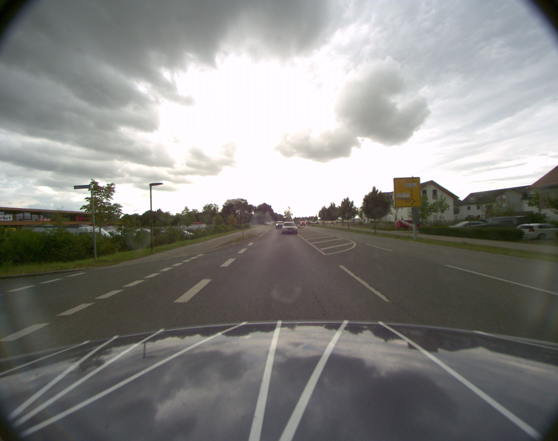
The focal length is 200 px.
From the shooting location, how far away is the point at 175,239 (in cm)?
1964

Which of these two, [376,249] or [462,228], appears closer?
[376,249]

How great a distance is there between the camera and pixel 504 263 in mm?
7237

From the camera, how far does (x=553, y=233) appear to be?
45.2 feet

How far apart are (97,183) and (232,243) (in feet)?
33.2

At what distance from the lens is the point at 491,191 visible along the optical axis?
61225mm

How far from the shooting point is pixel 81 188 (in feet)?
28.4

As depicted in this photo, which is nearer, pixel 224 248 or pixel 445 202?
pixel 224 248

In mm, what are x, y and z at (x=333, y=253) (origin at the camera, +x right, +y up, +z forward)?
(2658, -1506, 9735)

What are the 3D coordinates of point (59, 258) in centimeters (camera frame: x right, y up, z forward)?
(-1224, -196, 1090)

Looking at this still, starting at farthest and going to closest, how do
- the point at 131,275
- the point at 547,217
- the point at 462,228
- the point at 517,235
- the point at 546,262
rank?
the point at 547,217 → the point at 462,228 → the point at 517,235 → the point at 546,262 → the point at 131,275

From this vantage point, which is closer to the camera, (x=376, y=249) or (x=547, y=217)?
(x=376, y=249)

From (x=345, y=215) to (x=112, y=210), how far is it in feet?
121

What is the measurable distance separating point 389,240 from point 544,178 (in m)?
30.9

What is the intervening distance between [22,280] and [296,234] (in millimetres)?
19512

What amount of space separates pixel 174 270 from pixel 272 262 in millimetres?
3550

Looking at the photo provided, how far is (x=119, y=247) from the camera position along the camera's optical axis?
43.3 feet

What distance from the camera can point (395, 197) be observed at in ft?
60.1

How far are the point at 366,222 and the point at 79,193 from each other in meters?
60.3

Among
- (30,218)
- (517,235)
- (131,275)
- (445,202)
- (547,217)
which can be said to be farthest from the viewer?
(30,218)

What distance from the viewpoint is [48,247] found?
10986 mm

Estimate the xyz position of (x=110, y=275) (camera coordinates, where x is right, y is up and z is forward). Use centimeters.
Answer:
(-602, -188, 695)

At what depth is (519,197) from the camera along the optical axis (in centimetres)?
5205
